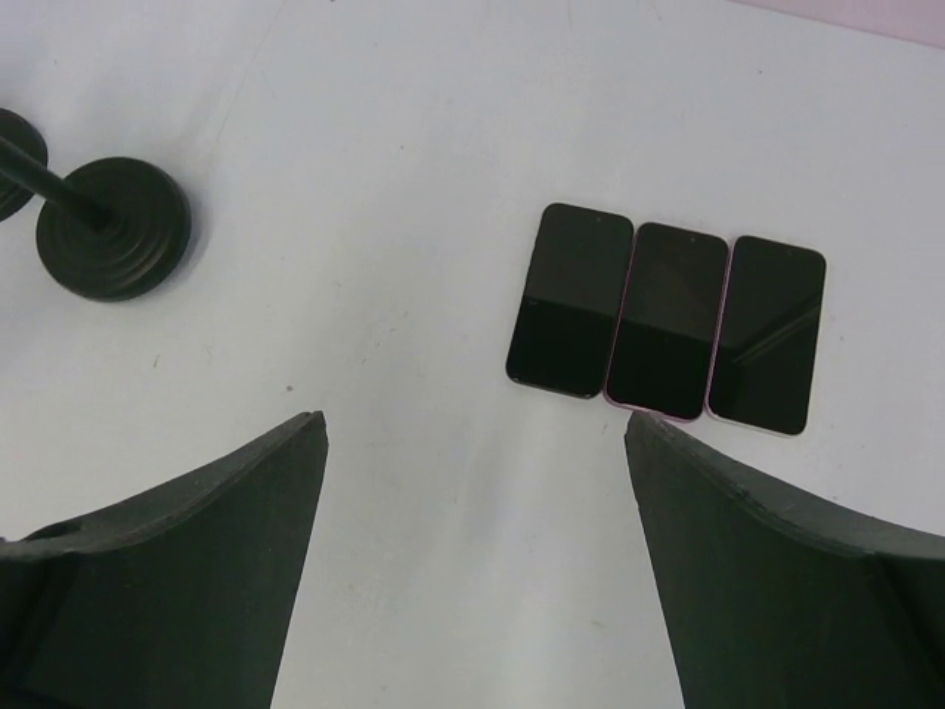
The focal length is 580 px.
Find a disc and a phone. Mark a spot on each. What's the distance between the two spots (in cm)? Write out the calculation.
Disc: at (120, 262), depth ≈ 42.6 cm
Phone: at (558, 350), depth ≈ 41.7 cm
Gap across the image ≈ 33.1 cm
Depth gap = 42.6 − 41.7 = 0.9 cm
Straight-line distance = √(gap across the image² + depth gap²) = √(33.1² + 0.9²) = 33.1 cm
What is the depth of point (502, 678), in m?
0.36
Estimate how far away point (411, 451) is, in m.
0.40
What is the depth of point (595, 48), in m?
0.50
